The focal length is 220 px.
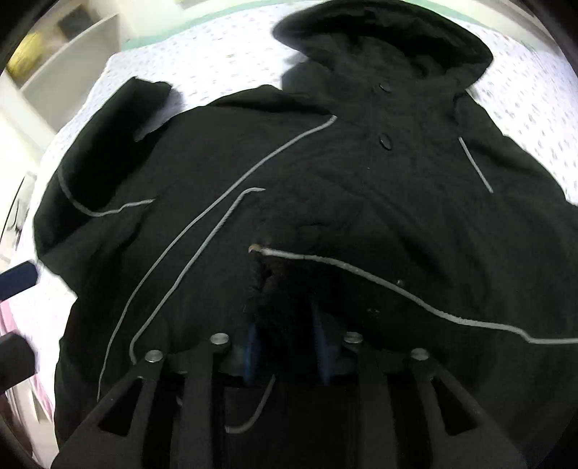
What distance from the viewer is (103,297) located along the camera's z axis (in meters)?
0.13

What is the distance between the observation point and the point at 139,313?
127 mm

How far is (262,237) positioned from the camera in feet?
0.43

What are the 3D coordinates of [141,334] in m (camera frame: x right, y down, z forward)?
(-0.102, 0.066, 0.119)

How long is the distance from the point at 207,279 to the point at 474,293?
6.73 inches

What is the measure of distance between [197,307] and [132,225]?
0.329ft

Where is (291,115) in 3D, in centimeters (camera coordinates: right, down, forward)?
(0.3, -10.6, 16.9)

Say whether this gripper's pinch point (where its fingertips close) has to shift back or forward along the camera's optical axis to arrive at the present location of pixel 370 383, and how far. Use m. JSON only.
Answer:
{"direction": "back", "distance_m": 0.075}

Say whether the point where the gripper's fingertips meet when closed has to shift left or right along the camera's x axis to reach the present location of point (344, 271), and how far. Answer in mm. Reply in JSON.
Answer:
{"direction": "right", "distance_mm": 30}

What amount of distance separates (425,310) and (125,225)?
23.3 cm

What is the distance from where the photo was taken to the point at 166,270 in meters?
0.14

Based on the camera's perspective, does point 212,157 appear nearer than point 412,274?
No

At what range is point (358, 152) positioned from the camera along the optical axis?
0.14m

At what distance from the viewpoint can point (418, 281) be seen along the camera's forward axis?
11.0 centimetres

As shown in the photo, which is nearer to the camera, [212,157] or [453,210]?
[453,210]

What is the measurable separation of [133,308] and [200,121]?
18.2 cm

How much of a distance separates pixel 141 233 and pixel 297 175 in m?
0.13

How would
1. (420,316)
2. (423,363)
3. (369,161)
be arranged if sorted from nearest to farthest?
(423,363)
(420,316)
(369,161)

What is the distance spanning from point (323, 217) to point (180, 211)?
10.5cm

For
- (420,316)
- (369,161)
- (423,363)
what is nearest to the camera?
(423,363)

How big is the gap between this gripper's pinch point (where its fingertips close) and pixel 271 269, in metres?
0.02

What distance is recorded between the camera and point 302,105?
16.8cm

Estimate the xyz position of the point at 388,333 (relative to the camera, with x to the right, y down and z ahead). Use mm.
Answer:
(54, 50, 101)

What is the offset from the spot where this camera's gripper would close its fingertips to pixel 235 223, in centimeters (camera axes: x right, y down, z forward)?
(-3.5, -4.7, 1.1)

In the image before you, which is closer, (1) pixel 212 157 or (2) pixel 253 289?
(2) pixel 253 289

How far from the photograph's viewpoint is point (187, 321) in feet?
0.39

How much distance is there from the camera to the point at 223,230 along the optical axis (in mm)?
140
